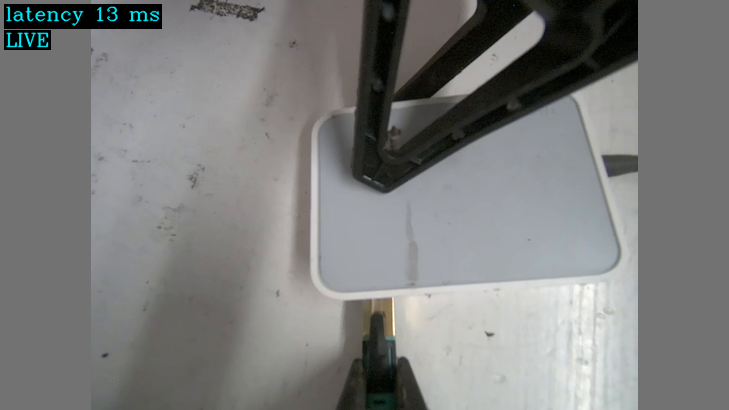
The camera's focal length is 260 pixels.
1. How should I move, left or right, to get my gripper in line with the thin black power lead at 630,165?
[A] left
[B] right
B
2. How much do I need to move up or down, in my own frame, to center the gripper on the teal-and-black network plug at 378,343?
13 millimetres up
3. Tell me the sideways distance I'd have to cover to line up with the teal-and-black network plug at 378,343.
1 millimetre to the right
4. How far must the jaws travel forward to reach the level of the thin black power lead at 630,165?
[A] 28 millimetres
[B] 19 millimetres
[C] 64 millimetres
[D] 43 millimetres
D
